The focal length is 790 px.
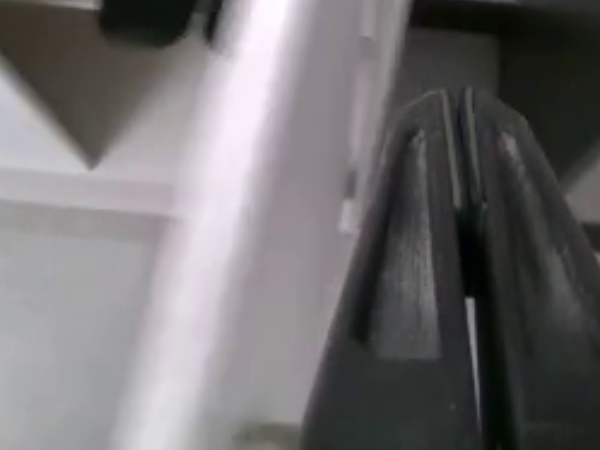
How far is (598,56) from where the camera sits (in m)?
0.599

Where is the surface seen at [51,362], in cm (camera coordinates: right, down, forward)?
(-28.6, 15.8, 99.0)

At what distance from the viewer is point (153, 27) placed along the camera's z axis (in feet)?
2.080

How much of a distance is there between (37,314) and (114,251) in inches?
4.43

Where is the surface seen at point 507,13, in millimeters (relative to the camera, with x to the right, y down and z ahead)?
(268, -275, 985)

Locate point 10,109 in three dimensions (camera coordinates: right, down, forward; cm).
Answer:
(-24.2, -10.0, 70.2)

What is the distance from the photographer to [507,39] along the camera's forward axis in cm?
97.2

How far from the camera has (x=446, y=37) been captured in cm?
105.6

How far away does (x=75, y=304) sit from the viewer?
1002 millimetres

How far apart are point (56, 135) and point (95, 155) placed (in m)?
0.108

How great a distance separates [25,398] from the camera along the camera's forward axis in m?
0.983

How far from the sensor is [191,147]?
871 millimetres

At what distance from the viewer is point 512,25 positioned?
944 mm

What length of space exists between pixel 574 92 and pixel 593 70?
51 millimetres

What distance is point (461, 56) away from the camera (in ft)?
3.440

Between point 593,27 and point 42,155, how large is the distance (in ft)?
1.773
